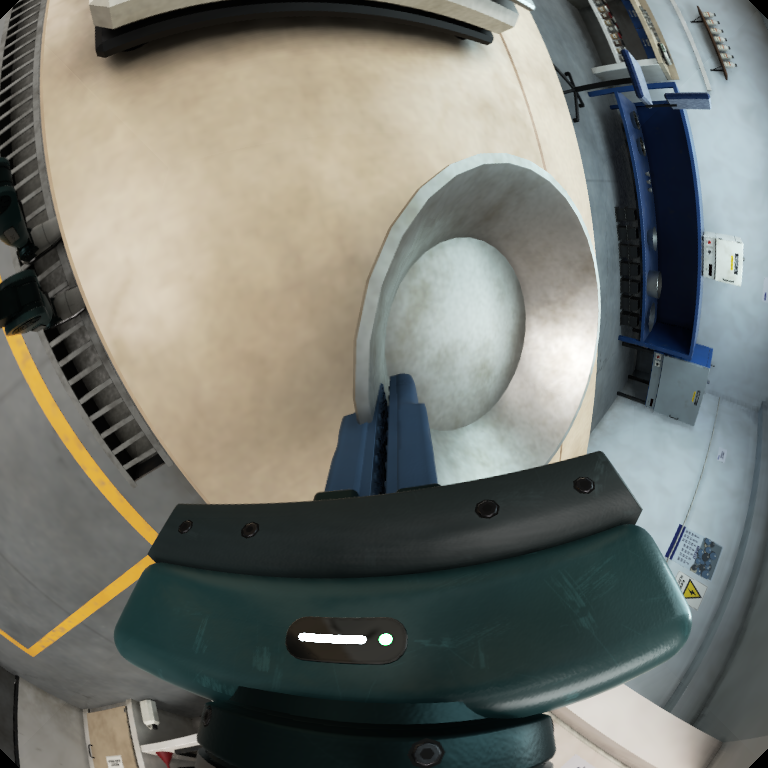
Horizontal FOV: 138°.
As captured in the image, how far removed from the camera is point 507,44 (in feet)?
0.71

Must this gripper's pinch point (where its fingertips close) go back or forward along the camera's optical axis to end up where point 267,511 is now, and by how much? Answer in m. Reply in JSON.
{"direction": "back", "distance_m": 0.086}

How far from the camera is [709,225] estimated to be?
6.511ft

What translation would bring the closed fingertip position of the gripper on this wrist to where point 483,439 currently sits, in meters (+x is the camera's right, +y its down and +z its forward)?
(0.068, 0.034, 0.063)

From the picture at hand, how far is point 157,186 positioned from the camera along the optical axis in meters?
0.13

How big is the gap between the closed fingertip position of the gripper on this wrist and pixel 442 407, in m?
0.06

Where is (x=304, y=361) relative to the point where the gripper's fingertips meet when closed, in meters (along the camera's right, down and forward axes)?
(-0.059, -0.021, 0.070)

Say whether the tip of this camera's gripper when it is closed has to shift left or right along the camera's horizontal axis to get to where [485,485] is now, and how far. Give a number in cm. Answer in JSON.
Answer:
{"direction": "right", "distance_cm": 1.8}

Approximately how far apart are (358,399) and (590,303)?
7.71 inches

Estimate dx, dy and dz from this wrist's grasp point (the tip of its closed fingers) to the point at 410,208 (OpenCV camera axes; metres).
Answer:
(0.007, -0.066, -0.053)

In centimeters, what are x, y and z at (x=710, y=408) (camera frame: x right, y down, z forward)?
(433.9, 32.6, 264.0)

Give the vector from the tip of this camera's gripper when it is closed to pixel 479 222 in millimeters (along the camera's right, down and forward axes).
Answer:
(52, -98, 10)

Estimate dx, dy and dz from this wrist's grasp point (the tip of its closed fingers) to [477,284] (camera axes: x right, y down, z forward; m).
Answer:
(0.056, -0.068, 0.036)

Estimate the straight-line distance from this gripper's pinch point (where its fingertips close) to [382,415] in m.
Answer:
0.03

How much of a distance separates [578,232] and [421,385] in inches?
5.78

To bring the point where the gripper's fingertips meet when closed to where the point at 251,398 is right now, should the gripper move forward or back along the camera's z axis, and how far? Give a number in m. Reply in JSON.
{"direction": "forward", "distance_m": 0.056}

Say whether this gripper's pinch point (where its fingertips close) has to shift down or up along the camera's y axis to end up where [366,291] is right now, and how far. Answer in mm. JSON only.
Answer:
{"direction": "up", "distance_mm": 35}

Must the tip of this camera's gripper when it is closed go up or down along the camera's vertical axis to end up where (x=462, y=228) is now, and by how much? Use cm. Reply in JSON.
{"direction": "up", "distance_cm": 9.3}

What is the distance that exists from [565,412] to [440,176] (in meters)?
0.20

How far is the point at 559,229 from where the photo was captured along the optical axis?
168 mm
